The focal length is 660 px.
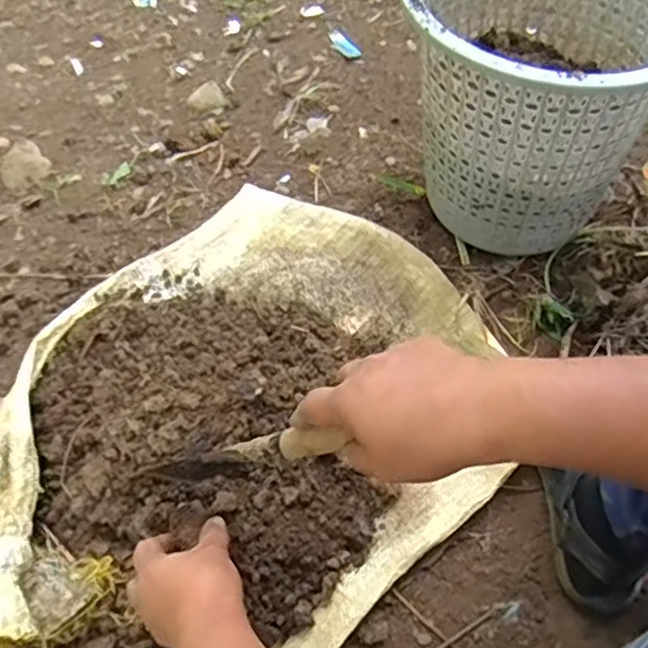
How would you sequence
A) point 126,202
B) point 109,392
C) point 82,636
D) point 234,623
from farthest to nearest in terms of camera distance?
point 126,202 → point 109,392 → point 82,636 → point 234,623

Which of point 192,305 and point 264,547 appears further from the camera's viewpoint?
point 192,305

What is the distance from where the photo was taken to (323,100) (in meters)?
0.938

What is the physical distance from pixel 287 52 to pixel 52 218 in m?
0.414

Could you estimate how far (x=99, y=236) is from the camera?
0.835 m

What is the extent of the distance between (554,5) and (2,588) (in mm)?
809

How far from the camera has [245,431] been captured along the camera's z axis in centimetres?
63.8

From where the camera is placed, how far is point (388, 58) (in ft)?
3.220

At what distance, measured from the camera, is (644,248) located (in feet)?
2.337

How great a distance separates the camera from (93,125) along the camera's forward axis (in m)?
0.950

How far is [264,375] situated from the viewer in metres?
0.687

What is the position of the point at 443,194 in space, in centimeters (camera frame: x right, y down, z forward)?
(13.8, -15.0, 74.9)

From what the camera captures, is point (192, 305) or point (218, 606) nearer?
point (218, 606)

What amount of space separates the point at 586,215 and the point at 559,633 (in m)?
0.434

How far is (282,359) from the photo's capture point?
705 millimetres

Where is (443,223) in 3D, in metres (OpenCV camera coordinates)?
(0.148, -0.124, 0.802)

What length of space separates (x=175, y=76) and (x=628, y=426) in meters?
0.886

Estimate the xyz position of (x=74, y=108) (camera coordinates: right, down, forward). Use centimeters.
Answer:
(-35.0, -30.7, 97.3)

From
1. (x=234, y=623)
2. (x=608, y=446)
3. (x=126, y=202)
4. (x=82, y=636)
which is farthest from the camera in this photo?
(x=126, y=202)

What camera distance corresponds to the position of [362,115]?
0.925m

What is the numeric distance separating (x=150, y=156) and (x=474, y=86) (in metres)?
0.485

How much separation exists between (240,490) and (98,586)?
0.136 m

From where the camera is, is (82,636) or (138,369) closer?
(82,636)
